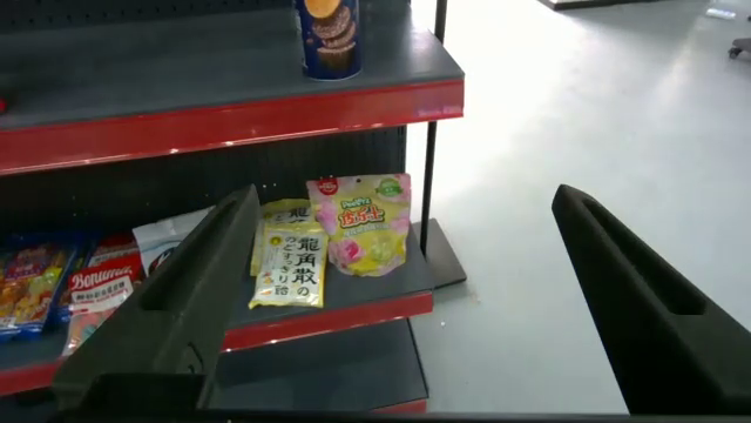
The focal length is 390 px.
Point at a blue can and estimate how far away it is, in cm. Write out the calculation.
Position in the image: (340, 53)
Edge pixels: (302, 40), (358, 37)
Span in the image = √((358 − 302)² + (40 − 37)²) = 56 px
Physical span ≈ 5.6 cm
Distance = focal length × physical span ÷ span in the image = 390 × 5.6 ÷ 56 = 39.0 cm
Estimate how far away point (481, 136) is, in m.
1.994
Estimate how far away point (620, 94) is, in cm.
228.1
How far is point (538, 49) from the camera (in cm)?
268.0
